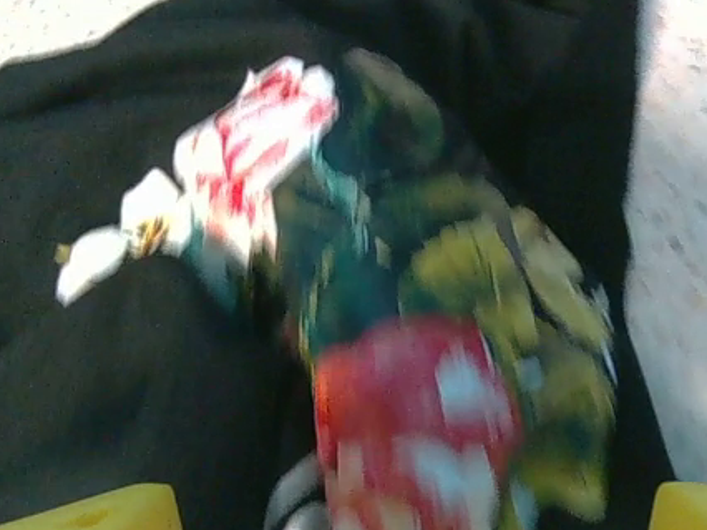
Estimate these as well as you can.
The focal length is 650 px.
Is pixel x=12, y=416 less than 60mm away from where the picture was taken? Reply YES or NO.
NO.
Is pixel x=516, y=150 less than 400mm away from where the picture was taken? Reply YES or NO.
YES.
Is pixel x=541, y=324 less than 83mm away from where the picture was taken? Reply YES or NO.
NO.
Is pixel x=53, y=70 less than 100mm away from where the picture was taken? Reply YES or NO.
NO.
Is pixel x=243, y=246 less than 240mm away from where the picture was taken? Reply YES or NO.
YES.
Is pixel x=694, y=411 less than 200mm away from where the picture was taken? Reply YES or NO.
YES.
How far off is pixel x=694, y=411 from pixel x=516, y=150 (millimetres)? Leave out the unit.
84
